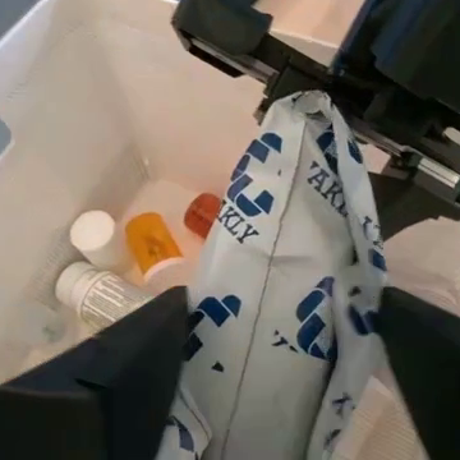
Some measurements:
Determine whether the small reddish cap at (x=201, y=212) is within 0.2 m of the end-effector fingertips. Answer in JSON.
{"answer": false}
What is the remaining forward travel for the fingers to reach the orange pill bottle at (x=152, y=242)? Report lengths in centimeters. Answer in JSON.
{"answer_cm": 27.7}
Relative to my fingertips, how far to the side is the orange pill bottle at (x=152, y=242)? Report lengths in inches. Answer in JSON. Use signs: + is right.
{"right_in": -3.5}
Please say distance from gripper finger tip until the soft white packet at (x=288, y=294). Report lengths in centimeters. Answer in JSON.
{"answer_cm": 0.8}
